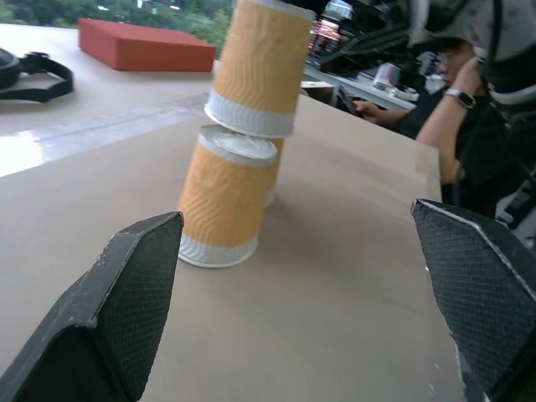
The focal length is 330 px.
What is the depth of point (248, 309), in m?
0.208
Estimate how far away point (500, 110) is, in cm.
34.7
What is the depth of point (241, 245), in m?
0.244
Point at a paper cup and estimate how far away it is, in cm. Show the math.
Position in the image: (222, 201)
Edge pixels: (207, 267), (238, 134)
Size in pixels = sqrt((238 - 207)**2 + (267 - 134)**2) = 137 px
True size ~ 9.5 cm
Distance = focal length * true size / size in pixels = 330 * 9.5 / 137 = 22.9 cm
